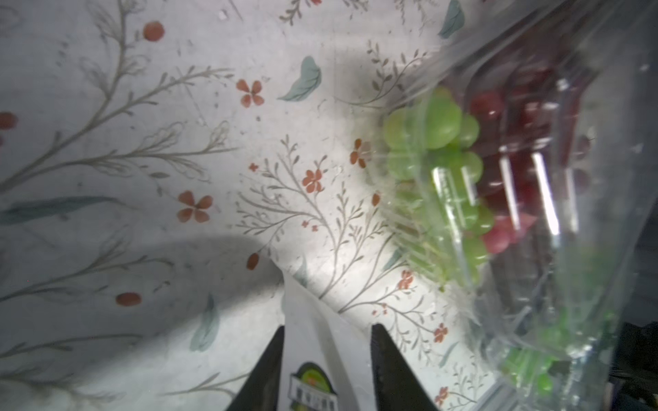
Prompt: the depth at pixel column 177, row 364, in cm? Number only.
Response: 10.3

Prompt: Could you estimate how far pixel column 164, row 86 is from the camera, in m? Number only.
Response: 0.091

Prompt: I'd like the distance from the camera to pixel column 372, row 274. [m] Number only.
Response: 0.155

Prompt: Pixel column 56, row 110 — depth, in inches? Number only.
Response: 3.1

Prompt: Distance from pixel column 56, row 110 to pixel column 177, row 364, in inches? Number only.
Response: 4.1

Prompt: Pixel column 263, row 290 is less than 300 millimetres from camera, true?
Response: yes

